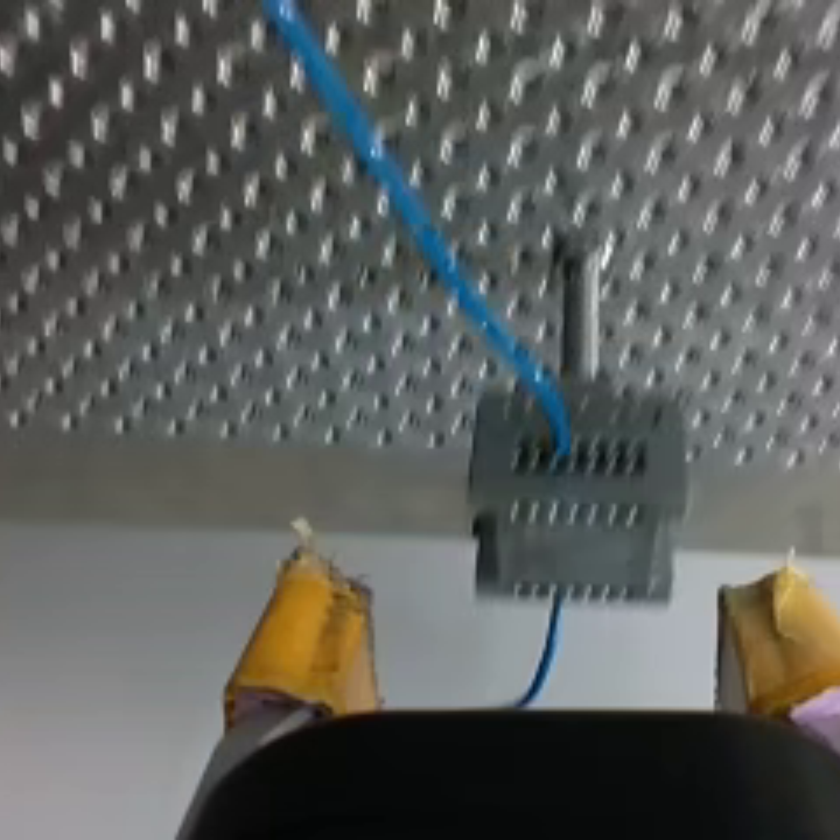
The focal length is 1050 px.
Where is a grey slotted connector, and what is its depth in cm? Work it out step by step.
Position in the image: (575, 516)
Endpoints: (476, 418), (682, 427)
Size in the image = sqrt((682 - 476)^2 + (427 - 418)^2) = 206 px
True size ≈ 4.4 cm
Depth = focal length * true size / size in the image = 1050 * 4.4 / 206 = 22.4 cm
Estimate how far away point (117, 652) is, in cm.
90.1
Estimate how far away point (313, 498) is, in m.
0.443
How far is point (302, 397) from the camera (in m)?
0.394
